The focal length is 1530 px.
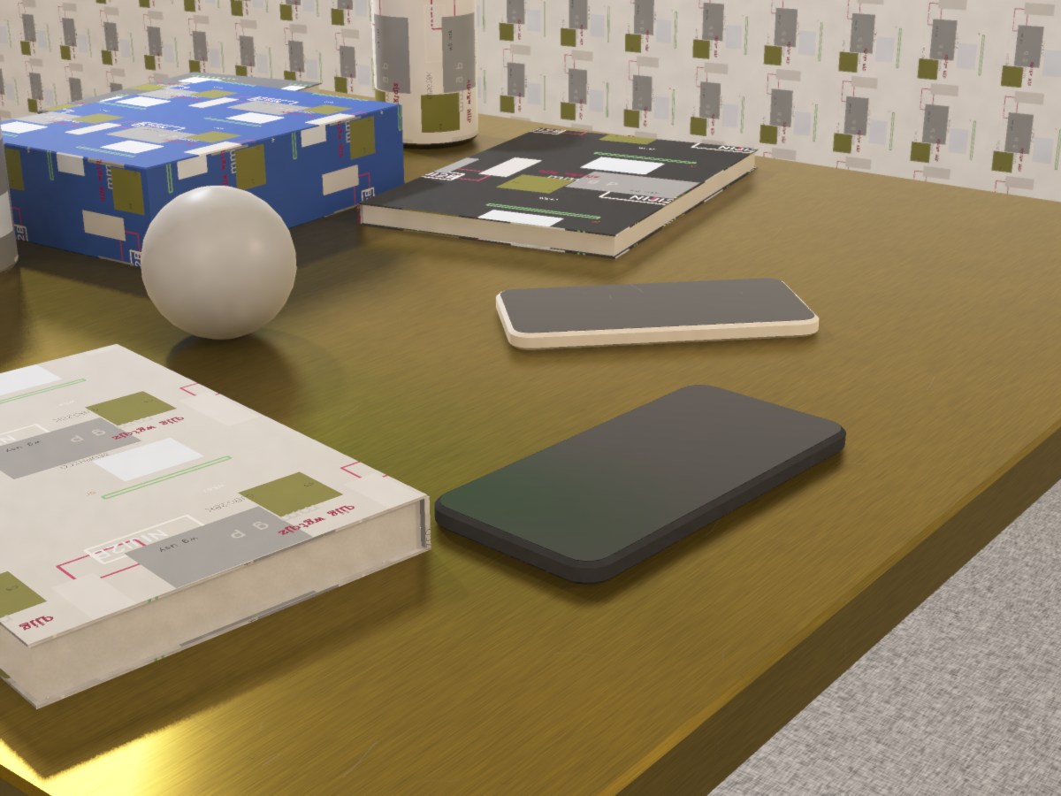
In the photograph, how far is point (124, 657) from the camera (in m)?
0.440

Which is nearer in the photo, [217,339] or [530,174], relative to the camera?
[217,339]

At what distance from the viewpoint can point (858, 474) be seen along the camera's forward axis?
566mm

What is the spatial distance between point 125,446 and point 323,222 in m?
0.383

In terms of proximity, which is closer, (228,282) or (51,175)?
(228,282)

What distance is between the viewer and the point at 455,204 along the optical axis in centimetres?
88.8

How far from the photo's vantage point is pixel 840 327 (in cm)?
72.2

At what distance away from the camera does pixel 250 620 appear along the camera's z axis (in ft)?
1.529

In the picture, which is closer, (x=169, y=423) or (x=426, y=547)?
(x=426, y=547)

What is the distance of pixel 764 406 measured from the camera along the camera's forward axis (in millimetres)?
607

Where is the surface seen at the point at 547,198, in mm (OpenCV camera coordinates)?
(10, -117, 900)

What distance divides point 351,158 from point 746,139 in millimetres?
3092

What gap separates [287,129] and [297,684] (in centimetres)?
51.1

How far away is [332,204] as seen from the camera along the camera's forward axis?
91.8cm

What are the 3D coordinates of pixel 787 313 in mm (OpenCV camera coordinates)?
(120, -39, 716)

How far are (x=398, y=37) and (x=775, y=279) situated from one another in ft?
1.350

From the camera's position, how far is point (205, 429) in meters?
0.556
